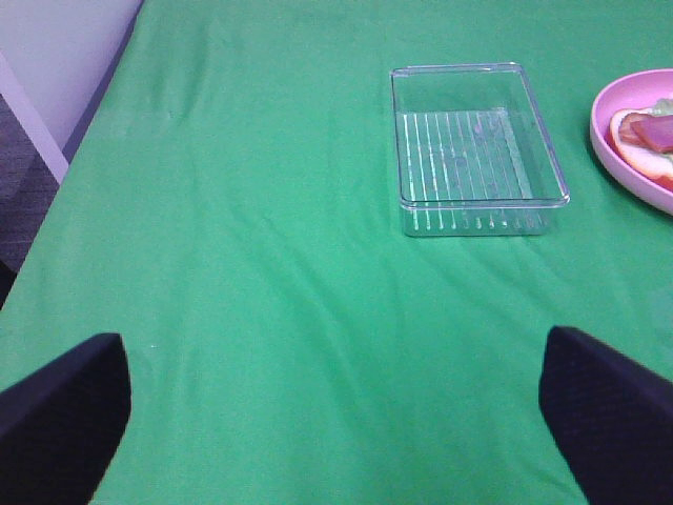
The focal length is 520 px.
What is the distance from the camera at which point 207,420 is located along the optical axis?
360mm

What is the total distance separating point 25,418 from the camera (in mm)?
83

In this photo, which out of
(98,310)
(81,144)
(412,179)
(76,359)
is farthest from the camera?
(81,144)

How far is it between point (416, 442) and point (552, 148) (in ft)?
0.87

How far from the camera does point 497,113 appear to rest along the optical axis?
1.821 ft

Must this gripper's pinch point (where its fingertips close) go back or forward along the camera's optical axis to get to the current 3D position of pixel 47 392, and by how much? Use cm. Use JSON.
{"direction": "back", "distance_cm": 3.1}

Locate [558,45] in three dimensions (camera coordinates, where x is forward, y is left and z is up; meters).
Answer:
(0.634, -0.272, 0.222)

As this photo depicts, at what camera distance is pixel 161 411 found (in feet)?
1.20

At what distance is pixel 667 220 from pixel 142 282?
45.2 cm

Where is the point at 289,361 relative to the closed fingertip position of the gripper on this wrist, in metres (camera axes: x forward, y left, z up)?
(0.263, 0.033, -0.066)

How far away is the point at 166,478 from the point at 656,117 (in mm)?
509

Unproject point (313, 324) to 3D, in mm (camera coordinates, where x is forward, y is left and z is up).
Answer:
(402, 16, -74)

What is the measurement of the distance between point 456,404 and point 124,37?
631 millimetres

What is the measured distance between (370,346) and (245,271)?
12.5 centimetres

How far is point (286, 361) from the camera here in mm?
384

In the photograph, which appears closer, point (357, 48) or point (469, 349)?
point (469, 349)

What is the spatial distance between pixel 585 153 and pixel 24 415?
1.739 ft

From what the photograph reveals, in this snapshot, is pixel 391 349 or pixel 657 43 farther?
pixel 657 43

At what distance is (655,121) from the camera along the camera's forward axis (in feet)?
1.59

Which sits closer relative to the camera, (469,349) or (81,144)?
(469,349)

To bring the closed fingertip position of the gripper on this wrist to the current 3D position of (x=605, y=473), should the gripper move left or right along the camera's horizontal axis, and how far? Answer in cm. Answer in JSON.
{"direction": "right", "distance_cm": 5.1}

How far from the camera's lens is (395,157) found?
481 millimetres

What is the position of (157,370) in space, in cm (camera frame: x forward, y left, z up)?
(38.5, 13.1, -10.4)

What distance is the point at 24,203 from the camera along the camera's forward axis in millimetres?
1606

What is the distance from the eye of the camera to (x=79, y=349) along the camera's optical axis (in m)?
0.11

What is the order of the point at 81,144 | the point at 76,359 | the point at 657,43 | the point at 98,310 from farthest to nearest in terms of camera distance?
the point at 657,43
the point at 81,144
the point at 98,310
the point at 76,359

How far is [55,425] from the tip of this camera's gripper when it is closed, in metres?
0.06
